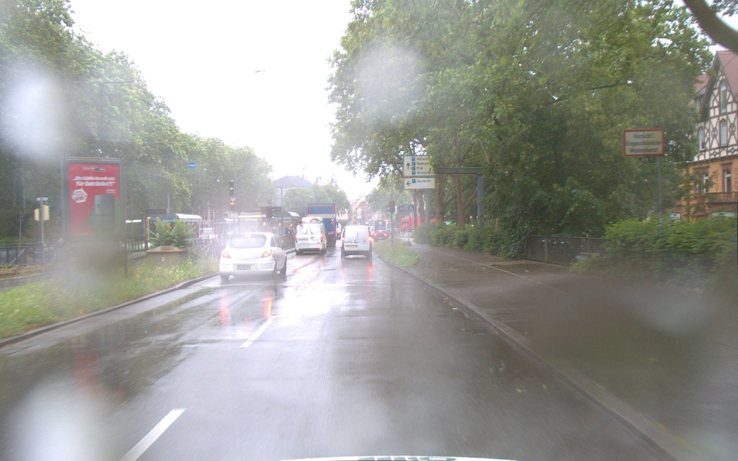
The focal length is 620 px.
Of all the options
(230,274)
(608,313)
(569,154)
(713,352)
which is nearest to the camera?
(713,352)

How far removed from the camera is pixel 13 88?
1598 inches

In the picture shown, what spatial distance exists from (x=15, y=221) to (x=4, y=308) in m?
52.4

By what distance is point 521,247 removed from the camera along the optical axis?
26.0 meters

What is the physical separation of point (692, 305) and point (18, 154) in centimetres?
4473

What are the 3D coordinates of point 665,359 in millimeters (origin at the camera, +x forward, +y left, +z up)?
(6871, -3216, -1397)

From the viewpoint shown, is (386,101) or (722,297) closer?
(722,297)

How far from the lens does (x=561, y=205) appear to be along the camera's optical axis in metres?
23.5

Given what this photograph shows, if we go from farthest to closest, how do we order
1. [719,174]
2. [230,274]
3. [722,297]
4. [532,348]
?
[230,274] > [719,174] > [722,297] > [532,348]

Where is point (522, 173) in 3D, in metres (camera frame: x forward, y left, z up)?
(23.68, -5.64, 1.96)

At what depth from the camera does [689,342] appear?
25.3 feet

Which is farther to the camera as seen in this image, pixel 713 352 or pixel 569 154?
pixel 569 154

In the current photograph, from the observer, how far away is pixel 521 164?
80.7ft

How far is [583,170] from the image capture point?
979 inches

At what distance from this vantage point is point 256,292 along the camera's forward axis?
18.4m

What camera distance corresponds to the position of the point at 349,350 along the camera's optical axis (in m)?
8.05

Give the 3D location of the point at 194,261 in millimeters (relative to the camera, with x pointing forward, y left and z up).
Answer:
(22969, 6693, -1242)

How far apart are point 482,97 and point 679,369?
2009 cm

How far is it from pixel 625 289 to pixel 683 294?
134cm

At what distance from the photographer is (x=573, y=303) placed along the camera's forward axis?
38.8 feet

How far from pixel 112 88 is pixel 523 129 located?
113ft

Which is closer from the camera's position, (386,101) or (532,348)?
(532,348)

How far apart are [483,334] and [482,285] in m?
6.41
